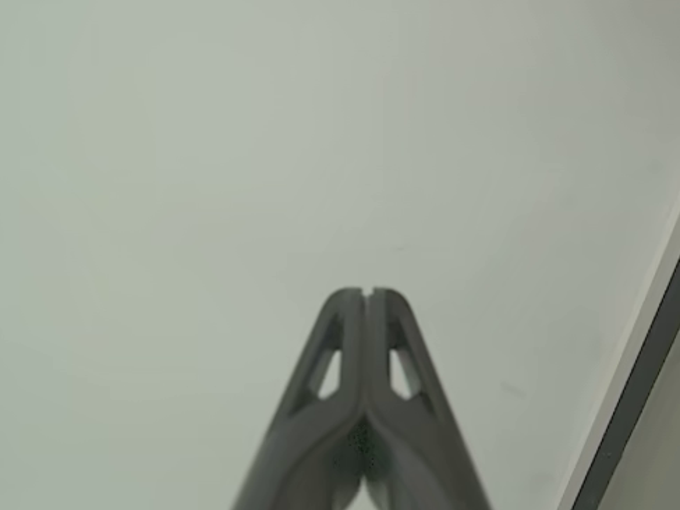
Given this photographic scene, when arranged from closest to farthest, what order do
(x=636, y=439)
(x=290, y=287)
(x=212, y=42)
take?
(x=212, y=42) → (x=290, y=287) → (x=636, y=439)

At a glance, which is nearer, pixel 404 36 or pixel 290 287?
pixel 404 36

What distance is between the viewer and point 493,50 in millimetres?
660

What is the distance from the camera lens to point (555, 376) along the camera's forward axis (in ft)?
2.90

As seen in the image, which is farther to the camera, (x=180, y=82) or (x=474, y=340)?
(x=474, y=340)

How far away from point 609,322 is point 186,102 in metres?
0.57

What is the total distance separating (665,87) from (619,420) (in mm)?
466

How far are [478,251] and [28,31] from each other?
0.51 metres

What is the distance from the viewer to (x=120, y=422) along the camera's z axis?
35.53 inches

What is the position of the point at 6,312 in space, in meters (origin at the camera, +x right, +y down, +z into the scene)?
(-0.385, 0.067, 0.804)

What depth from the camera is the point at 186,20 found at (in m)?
0.64

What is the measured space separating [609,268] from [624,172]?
125 mm

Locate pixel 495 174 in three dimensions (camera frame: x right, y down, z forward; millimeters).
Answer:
(167, -86, 730)

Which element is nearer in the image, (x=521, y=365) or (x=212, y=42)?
(x=212, y=42)

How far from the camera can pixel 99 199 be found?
73.3cm

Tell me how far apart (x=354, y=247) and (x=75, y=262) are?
310mm

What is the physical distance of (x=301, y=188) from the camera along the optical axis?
73.4 centimetres

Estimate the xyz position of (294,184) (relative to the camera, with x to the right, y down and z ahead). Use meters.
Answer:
(-0.049, -0.075, 0.730)

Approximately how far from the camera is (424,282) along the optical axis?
79.9cm

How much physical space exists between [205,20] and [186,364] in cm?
41.8

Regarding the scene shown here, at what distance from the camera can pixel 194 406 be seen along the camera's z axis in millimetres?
891

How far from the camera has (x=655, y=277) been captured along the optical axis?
79.7 centimetres

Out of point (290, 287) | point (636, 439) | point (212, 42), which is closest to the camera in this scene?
point (212, 42)
